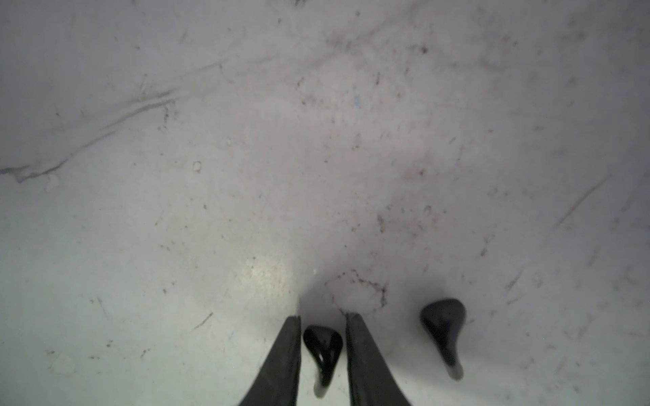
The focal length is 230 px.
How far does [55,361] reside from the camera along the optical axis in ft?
0.404

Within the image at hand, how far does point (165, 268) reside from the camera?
0.345 feet

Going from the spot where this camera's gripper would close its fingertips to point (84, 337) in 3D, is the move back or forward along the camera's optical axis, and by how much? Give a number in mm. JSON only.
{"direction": "forward", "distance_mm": 23}

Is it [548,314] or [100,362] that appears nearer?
[548,314]

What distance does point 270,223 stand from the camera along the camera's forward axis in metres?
0.096

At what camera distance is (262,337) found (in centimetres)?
10.4

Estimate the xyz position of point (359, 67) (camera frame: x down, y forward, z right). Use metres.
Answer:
(-0.044, 0.082, 0.014)

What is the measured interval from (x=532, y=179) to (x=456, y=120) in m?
0.033

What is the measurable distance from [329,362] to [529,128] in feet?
0.365

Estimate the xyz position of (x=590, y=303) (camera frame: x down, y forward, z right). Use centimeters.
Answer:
(3.6, 8.3, 9.9)

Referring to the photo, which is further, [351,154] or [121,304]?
[121,304]

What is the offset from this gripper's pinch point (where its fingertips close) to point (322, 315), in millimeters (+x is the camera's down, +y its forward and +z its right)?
(-3, 4, 0)

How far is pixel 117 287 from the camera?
11.0cm

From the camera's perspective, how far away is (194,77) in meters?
0.091

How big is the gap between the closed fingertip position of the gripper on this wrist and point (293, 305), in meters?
0.015

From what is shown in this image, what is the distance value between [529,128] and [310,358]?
0.397 ft

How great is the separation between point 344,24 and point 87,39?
0.349ft

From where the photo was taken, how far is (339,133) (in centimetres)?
8.6

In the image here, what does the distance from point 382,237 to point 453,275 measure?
1.20 inches

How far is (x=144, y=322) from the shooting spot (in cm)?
11.1

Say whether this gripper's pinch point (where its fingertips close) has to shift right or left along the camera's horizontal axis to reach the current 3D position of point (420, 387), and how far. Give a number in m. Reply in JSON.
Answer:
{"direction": "right", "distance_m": 0.042}

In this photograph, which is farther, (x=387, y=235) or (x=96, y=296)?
(x=96, y=296)

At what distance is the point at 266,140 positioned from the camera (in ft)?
0.296

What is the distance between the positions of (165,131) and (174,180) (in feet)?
0.064

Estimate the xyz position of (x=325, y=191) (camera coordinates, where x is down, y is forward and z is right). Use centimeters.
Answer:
(-0.3, 9.0, 0.2)
